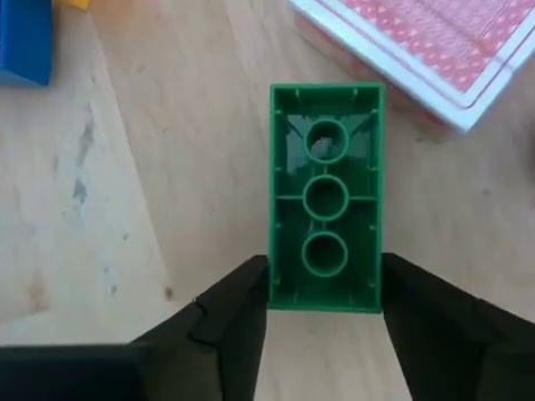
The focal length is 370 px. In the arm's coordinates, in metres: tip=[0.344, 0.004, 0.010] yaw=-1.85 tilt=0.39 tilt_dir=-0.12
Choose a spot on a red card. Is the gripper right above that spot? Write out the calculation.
Red card: pixel (437, 46)
Spot straight below the gripper: (321, 265)
Offset right in the image ≈ 0.033 m
Offset up in the image ≈ 0.063 m
Image right, in the arm's axes = (cos(yaw), sin(yaw)) = (cos(-1.85), sin(-1.85)) = (-0.276, -0.961)
Image up, in the arm's axes = (-sin(yaw), cos(yaw)) = (0.961, -0.276)
Move = offset right × image right + offset up × image up = 0.033 × (-0.276, -0.961) + 0.063 × (0.961, -0.276) = (0.051, -0.049) m
Target = tip + move = (0.344, 0.004) + (0.051, -0.049) = (0.395, -0.045) m
Length of the move = √(0.051² + (-0.049)²) = 0.071 m
Lined up (within 0.02 m)? 0.071 ≥ 0.02, so no
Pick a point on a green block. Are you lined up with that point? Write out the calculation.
Green block: pixel (325, 197)
Spot straight below the gripper: (321, 265)
Offset right in the image ≈ 0.001 m
Offset up in the image ≈ 0.020 m
Image right, in the arm's axes = (cos(yaw), sin(yaw)) = (cos(-1.85), sin(-1.85)) = (-0.276, -0.961)
Image up, in the arm's axes = (-sin(yaw), cos(yaw)) = (0.961, -0.276)
Move = offset right × image right + offset up × image up = 0.001 × (-0.276, -0.961) + 0.020 × (0.961, -0.276) = (0.019, -0.006) m
Target = tip + move = (0.344, 0.004) + (0.019, -0.006) = (0.363, -0.002) m
Length of the move = √(0.019² + (-0.006)²) = 0.01992 m
Lined up (within 0.02 m)? 0.01992 < 0.02, so yes
